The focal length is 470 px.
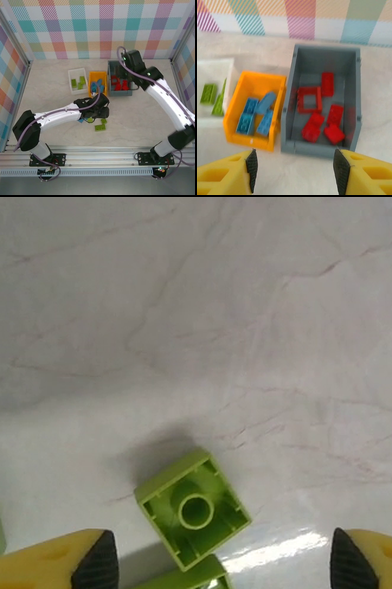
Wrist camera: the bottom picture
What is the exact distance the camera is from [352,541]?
0.080 m

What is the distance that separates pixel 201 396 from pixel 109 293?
0.181ft

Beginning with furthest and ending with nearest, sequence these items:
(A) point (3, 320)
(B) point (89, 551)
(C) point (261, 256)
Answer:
(C) point (261, 256), (A) point (3, 320), (B) point (89, 551)

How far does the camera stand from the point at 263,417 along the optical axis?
19.9cm

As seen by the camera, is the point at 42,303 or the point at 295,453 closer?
the point at 42,303

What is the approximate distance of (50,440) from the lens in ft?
0.593

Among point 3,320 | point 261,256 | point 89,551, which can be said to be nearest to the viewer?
point 89,551

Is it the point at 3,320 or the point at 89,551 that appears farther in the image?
the point at 3,320

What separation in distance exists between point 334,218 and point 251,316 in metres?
0.059

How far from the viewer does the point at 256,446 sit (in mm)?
198

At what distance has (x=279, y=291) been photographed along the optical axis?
19.8 centimetres

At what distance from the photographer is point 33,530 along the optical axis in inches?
7.12

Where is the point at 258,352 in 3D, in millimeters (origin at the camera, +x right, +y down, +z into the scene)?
(27, -17, 197)

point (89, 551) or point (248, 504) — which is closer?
point (89, 551)

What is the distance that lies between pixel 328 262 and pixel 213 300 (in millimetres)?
56

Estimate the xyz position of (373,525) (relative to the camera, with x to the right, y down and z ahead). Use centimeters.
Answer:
(8.2, 6.1, 21.2)

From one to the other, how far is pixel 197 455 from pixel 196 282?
7.0 cm

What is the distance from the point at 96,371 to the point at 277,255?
91 millimetres

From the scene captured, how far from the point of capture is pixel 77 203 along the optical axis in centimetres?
17.9

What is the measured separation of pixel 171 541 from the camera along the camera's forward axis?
0.575 feet

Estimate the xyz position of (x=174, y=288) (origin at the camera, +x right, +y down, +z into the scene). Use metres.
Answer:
(-0.008, -0.042, 0.188)

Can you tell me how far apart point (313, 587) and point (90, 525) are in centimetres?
10.2

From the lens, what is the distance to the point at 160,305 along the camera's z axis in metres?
0.187
